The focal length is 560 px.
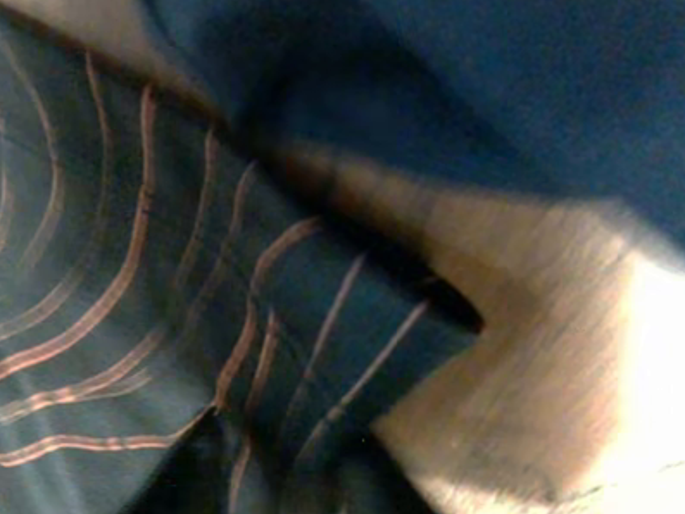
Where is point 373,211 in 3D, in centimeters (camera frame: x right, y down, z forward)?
(0.4, -0.6, 7.4)

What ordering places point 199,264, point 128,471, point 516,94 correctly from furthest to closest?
point 128,471 → point 199,264 → point 516,94

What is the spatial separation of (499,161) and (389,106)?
1.4 cm

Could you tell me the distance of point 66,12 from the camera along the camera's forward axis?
7.5 cm

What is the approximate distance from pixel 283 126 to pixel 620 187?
40 mm

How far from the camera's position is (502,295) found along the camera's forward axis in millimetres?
75

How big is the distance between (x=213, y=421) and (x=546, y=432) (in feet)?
0.158

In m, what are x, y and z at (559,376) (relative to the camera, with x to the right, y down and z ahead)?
(0.028, 0.016, 0.078)

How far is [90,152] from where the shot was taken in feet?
0.269

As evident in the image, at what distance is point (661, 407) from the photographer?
0.076m

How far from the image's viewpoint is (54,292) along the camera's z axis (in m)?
0.096

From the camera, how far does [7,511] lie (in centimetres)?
12.7

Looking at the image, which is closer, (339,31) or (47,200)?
(339,31)

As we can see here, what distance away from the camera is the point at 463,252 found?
7.4 cm

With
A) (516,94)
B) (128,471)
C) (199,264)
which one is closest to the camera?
(516,94)

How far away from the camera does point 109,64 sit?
0.248 ft

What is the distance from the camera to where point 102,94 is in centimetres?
7.8

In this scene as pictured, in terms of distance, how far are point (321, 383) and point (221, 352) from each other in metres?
0.017

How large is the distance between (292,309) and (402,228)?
19 mm

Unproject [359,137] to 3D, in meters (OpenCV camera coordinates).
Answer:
(0.002, -0.015, 0.070)

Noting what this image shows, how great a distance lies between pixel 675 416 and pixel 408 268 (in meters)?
0.038

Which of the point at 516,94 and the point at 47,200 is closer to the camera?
the point at 516,94
